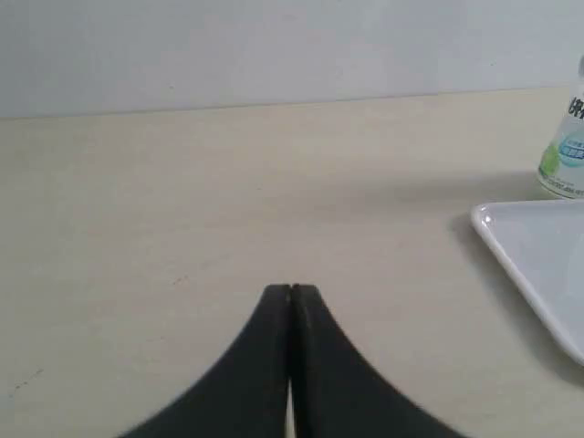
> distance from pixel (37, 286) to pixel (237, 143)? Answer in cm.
28 cm.
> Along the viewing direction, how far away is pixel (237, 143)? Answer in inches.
22 in.
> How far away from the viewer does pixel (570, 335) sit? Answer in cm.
33 cm.
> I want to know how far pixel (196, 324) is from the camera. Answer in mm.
335 mm.
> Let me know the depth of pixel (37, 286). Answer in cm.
37 cm.
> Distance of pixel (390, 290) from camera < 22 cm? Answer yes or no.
No.
